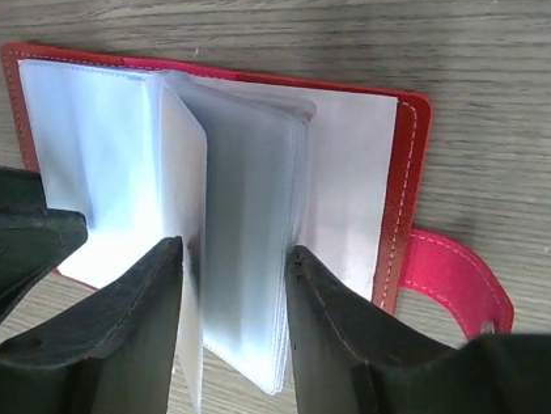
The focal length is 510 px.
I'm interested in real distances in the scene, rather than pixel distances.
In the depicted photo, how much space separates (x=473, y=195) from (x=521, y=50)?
4.1 cm

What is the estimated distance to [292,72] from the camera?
0.154 m

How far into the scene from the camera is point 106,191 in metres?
0.189

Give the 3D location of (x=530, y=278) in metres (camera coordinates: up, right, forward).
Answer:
(-0.020, 0.073, 0.151)

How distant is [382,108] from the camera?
0.478 feet

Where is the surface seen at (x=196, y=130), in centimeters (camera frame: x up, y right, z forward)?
(2.2, -2.3, 14.8)

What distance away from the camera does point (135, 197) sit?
0.184 meters

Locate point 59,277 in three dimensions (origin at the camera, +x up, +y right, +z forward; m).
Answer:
(-0.033, -0.102, 0.236)

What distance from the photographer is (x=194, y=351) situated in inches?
7.06

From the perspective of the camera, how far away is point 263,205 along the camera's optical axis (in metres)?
0.150

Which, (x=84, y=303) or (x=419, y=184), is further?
(x=419, y=184)

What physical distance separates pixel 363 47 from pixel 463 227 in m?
0.059

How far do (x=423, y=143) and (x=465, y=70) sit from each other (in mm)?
22

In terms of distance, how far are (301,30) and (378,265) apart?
75mm

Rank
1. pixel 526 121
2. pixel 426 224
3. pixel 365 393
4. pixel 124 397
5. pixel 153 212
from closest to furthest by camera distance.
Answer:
pixel 365 393 → pixel 124 397 → pixel 526 121 → pixel 426 224 → pixel 153 212

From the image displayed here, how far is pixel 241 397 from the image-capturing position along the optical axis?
219mm

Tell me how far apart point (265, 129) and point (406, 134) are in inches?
1.57

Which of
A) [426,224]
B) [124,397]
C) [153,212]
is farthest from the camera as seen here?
[153,212]

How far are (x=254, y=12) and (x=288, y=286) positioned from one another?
8.1cm

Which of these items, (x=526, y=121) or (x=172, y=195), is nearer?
(x=526, y=121)

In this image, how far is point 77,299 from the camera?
9.30 inches

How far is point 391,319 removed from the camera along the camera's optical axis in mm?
92

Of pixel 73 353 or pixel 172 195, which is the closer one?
pixel 73 353
